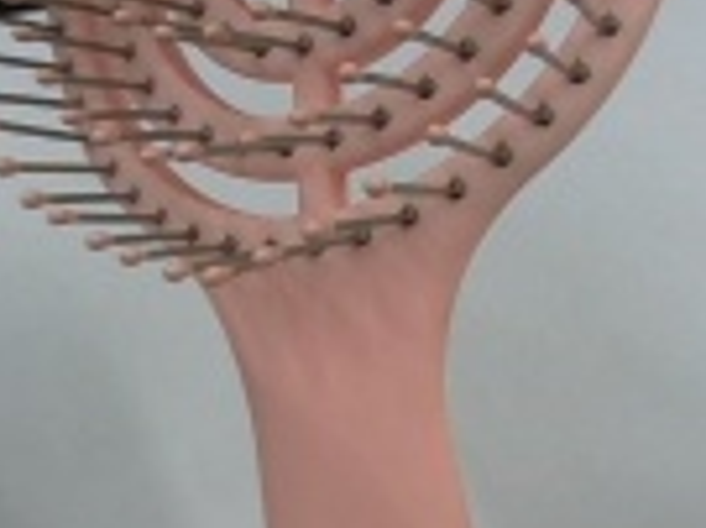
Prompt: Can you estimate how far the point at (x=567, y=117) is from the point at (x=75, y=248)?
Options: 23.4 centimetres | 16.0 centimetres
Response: 23.4 centimetres

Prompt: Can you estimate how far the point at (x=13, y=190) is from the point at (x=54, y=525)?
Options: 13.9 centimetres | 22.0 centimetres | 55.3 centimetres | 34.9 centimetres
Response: 13.9 centimetres

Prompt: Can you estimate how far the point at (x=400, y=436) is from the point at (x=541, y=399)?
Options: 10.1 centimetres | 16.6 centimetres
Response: 16.6 centimetres

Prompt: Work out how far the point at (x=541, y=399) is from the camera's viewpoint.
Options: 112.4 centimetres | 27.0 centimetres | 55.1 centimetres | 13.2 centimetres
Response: 27.0 centimetres

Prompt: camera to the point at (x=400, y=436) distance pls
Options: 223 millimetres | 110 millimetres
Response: 110 millimetres

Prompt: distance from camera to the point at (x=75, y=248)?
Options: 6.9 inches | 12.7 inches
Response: 12.7 inches

